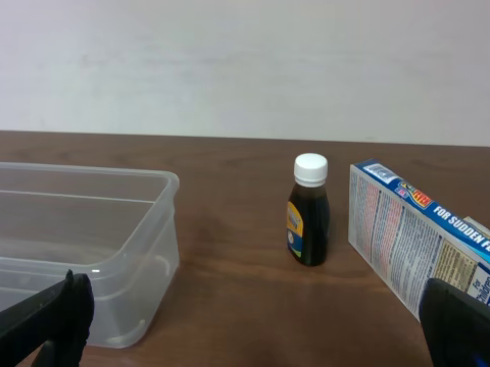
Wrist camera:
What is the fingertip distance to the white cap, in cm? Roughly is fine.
21cm

